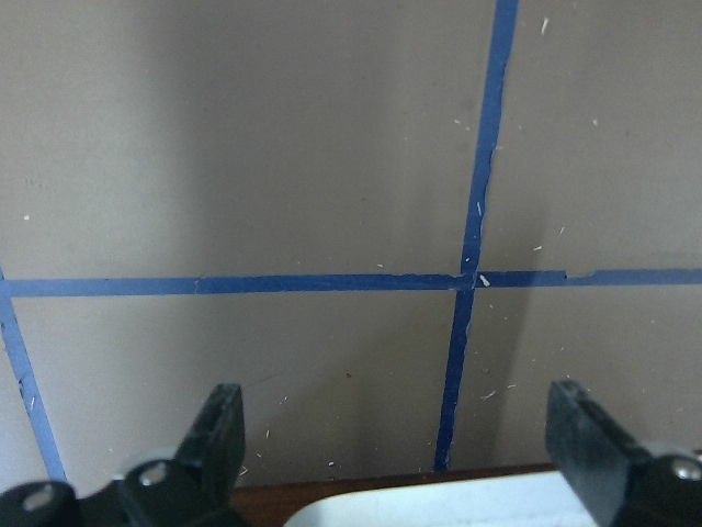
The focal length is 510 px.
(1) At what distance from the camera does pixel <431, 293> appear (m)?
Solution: Approx. 0.276 m.
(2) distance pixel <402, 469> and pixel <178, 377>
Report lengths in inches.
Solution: Approx. 6.0 in.
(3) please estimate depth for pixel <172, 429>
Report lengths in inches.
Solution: Approx. 11.9 in.
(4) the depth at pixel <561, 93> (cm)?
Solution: Approx. 23.5 cm.
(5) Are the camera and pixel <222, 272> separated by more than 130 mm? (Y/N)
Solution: Y.
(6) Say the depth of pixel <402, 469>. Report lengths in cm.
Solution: Approx. 33.2 cm.
